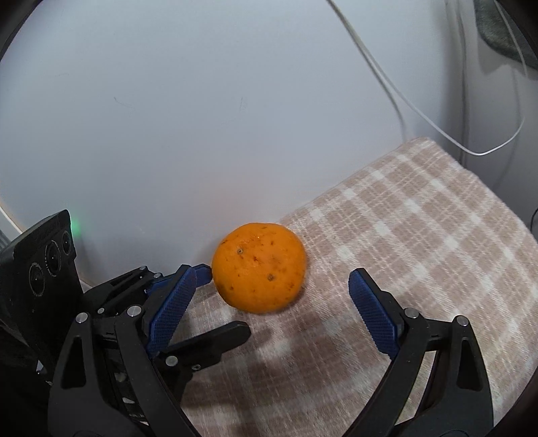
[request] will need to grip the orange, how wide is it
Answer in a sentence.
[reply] Side to side, the width of the orange is about 2.7 in.
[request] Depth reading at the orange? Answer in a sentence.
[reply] The camera is separated from the orange by 5.1 in.
